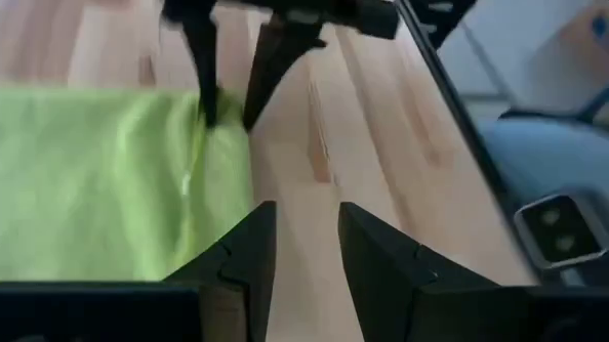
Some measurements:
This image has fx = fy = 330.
Is the robot's tool lined up with the green microfiber towel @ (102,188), allowing 5 centimetres of error? True or false?
false

How far ahead along the tool axis is the green microfiber towel from the TCP? In centimetres, please. Don't use digits.
seven centimetres

